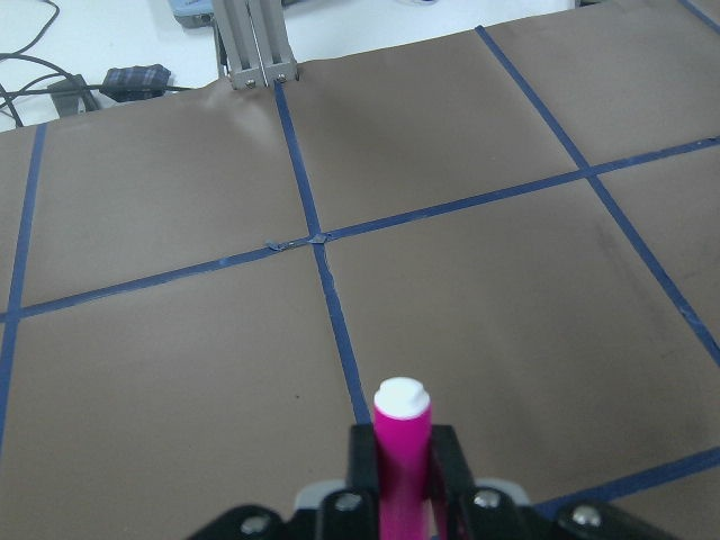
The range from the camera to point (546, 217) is 43cm.
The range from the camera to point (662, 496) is 31cm.
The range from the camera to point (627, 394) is 34cm.
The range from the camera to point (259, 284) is 41cm.
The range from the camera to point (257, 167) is 49cm.
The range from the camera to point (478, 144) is 48cm.
